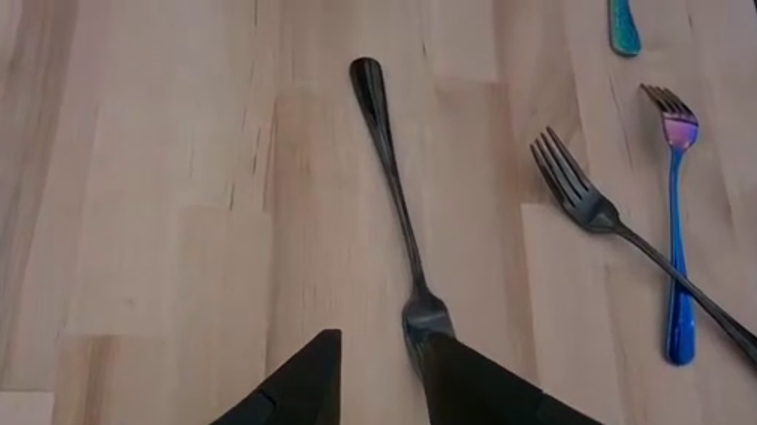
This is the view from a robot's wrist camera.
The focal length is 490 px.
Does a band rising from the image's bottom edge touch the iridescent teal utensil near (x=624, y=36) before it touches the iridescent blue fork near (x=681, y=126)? No.
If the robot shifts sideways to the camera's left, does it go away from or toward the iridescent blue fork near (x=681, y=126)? Away from.
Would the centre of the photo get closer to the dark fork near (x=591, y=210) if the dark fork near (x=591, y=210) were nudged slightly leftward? Yes.
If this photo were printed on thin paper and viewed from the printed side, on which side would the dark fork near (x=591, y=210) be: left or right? Right.
